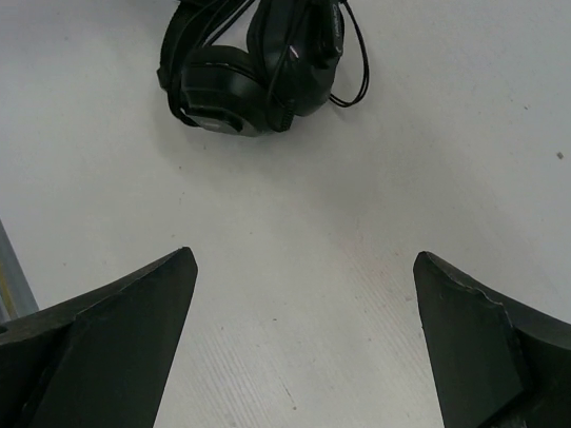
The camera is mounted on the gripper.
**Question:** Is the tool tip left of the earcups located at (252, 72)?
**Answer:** No.

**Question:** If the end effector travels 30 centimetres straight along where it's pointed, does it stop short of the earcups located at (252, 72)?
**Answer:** No.

